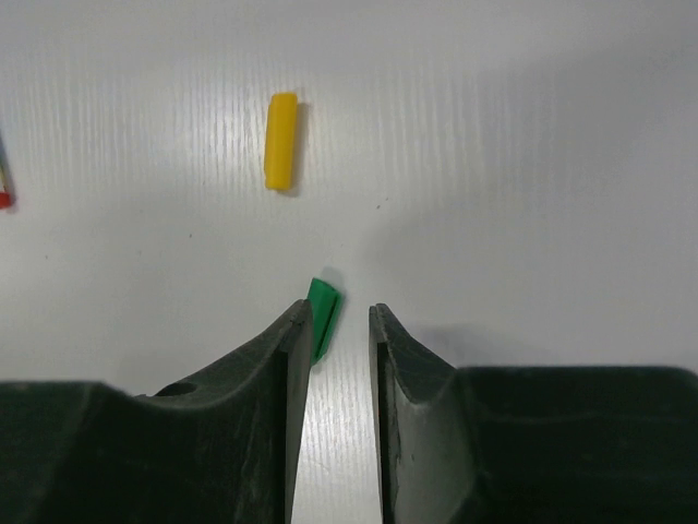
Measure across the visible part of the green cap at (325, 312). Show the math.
True size ~ 3.3 cm
Endpoints: (325, 282), (325, 353)
Size in the image = 353 - 282 = 71 px
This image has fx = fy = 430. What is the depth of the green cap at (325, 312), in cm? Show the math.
Depth = focal length * true size / size in the image = 430 * 3.3 / 71 = 20.0 cm
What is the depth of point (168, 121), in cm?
20.9
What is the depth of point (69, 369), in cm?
23.1
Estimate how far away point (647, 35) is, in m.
0.155
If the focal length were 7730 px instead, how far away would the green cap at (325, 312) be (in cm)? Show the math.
Depth = focal length * true size / size in the image = 7730 * 3.3 / 71 = 359.3 cm
